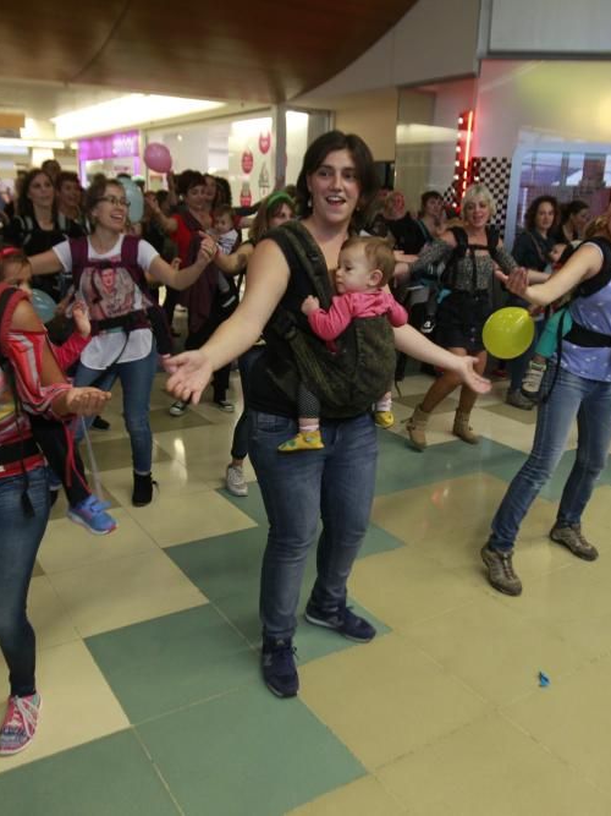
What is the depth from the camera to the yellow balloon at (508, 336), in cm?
304.5
